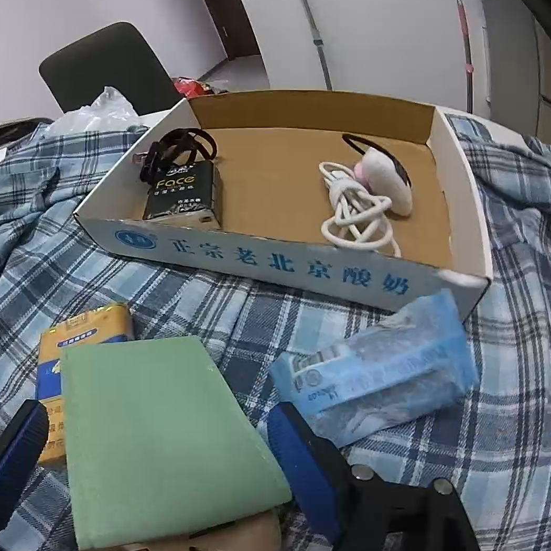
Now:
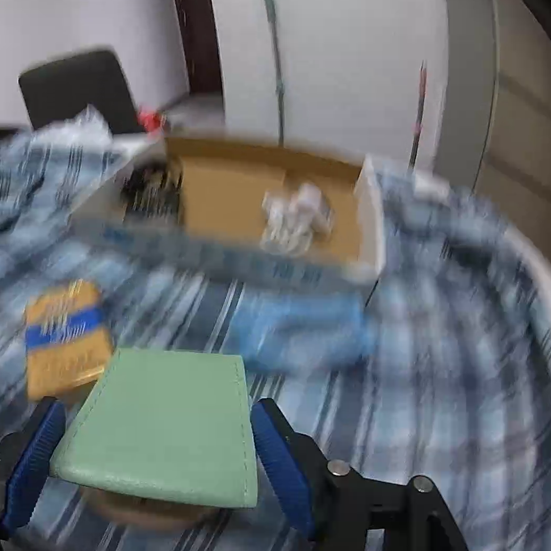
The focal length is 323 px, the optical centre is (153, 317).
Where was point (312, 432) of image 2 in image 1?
hidden
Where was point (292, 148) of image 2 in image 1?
[345, 92]
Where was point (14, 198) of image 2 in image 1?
[30, 201]
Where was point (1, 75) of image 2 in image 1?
[26, 69]
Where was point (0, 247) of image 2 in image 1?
[16, 261]
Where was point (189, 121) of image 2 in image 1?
[231, 86]
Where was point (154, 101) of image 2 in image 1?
[191, 71]
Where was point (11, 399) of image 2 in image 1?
hidden
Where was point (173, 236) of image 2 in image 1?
[201, 236]
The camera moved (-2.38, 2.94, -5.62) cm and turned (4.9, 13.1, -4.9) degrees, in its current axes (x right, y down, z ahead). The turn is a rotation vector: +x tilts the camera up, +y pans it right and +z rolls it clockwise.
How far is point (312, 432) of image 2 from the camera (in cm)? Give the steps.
Match in image 1: hidden, so can't triangulate
Depth by eye ~ 14.9 cm
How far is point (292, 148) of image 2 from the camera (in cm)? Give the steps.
Match in image 1: (345, 92)
Lens distortion: too large to triangulate
Depth by eye ~ 28.5 cm
